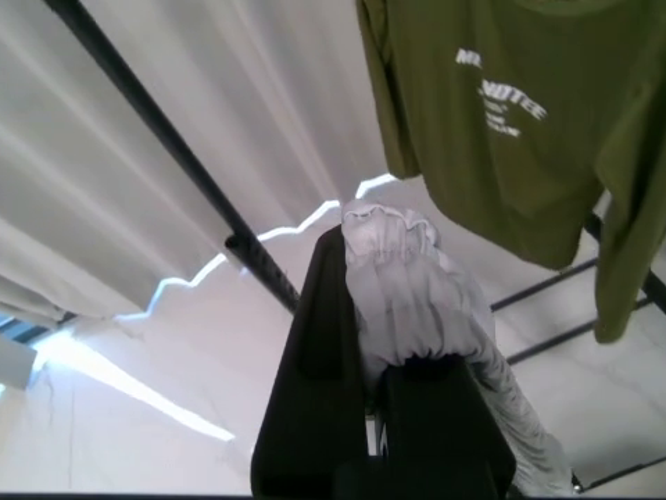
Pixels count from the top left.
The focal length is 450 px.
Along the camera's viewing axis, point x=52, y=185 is 1.158 meters out.
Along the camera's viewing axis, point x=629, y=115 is 0.447 meters out.
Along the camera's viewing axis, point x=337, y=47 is 1.159 meters out.
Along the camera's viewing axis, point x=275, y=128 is 1.287 meters out.
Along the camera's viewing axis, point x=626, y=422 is 0.997 meters out.
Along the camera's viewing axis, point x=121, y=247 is 1.418 meters out.
